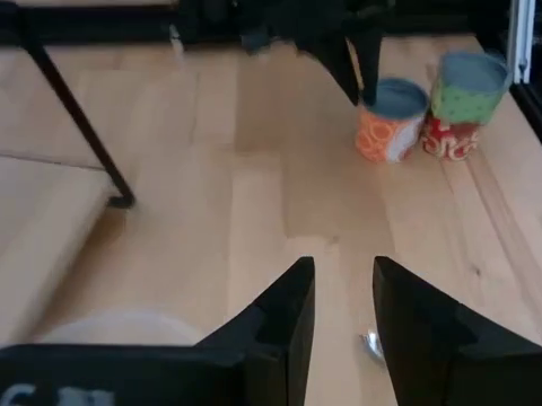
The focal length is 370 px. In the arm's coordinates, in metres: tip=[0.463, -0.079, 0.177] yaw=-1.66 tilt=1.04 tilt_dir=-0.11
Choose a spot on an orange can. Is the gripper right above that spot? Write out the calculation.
Orange can: at (391, 118)
Where the gripper would land: (313, 401)
Offset right in the picture ≈ 0.067 m
Offset up in the picture ≈ 0.213 m
Picture right, in the arm's axes = (cos(yaw), sin(yaw)) = (cos(-1.66), sin(-1.66)) = (-0.089, -0.996)
Picture up, in the arm's axes = (-sin(yaw), cos(yaw)) = (0.996, -0.089)
Move = offset right · picture right + offset up · picture up = 0.067 · (-0.089, -0.996) + 0.213 · (0.996, -0.089) = (0.206, -0.086) m
Target = tip + move = (0.463, -0.079) + (0.206, -0.086) = (0.669, -0.165) m
Length of the move = √(0.206² + (-0.086)²) = 0.223 m
Lined up (within 0.02 m)? 0.223 ≥ 0.02, so no
